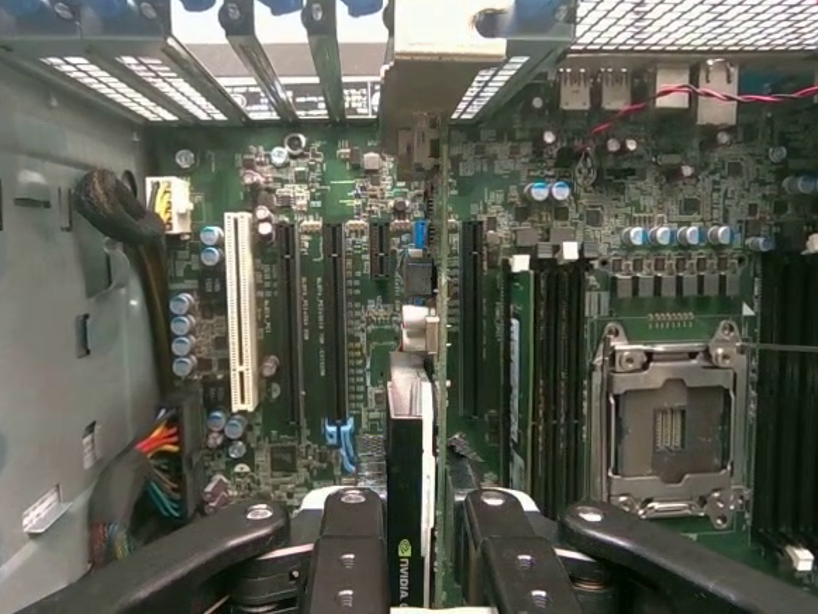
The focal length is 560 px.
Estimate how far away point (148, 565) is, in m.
0.082
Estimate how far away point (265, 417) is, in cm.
25.2
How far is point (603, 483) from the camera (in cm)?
25.9
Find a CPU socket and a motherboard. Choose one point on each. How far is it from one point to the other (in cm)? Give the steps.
CPU socket: pixel (668, 406), depth ≈ 25.9 cm
Motherboard: pixel (593, 269), depth ≈ 25.4 cm
Gap in the image plane ≈ 7.4 cm
Depth gap = 25.9 - 25.4 = 0.5 cm
Distance = √(gap in the image plane² + depth gap²) = √(7.4² + 0.5²) = 7.4 cm
